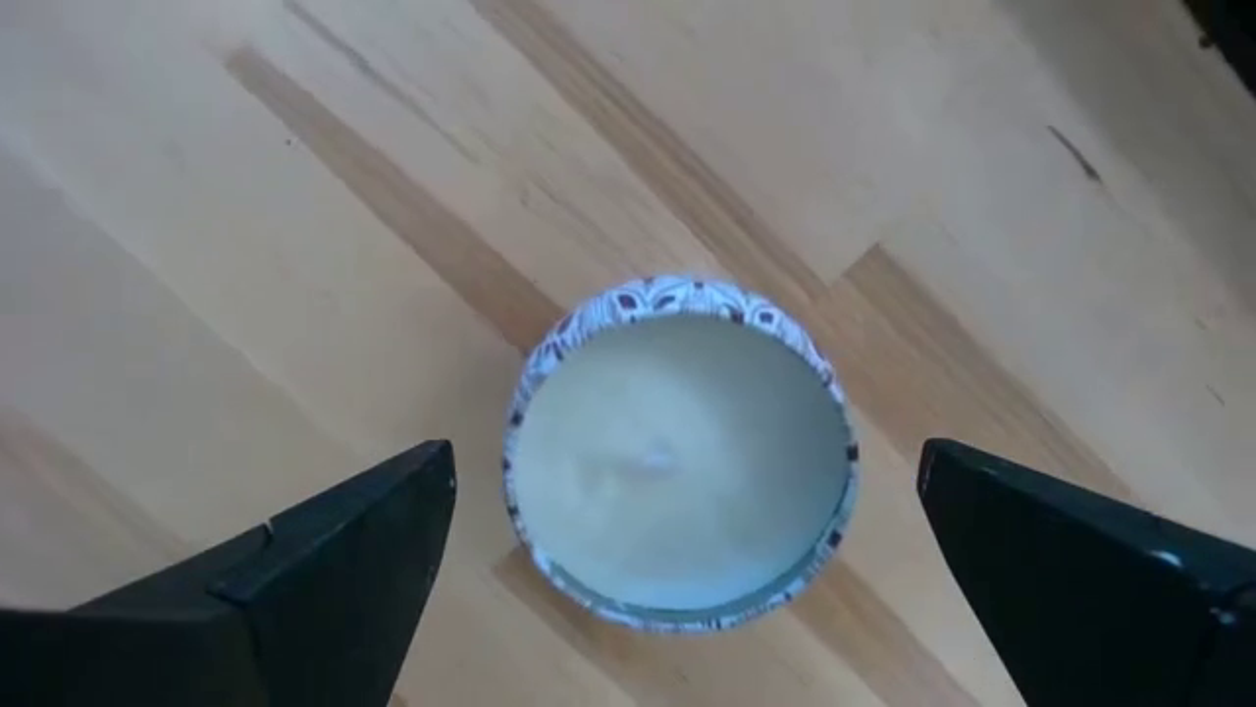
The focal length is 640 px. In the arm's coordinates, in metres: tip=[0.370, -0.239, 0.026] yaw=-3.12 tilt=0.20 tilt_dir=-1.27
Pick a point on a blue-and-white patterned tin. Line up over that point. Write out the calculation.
Blue-and-white patterned tin: at (683, 450)
Spot straight below the gripper: (700, 452)
Offset right in the picture ≈ -0.003 m
Offset up in the picture ≈ 0.000 m
Picture right, in the arm's axes = (cos(yaw), sin(yaw)) = (cos(-3.12), sin(-3.12)) = (-1.000, -0.022)
Picture up, in the arm's axes = (-sin(yaw), cos(yaw)) = (0.022, -1.000)
Move = offset right × picture right + offset up × picture up = -0.003 × (-1.000, -0.022) + 0.000 × (0.022, -1.000) = (0.003, 0.000) m
Goal = tip + move = (0.370, -0.239) + (0.003, 0.000) = (0.373, -0.239) m
Distance to move = √(0.003² + 0.000²) = 0.003 m
Lined up before moving (within 0.02 m)? 0.003 < 0.02, so yes
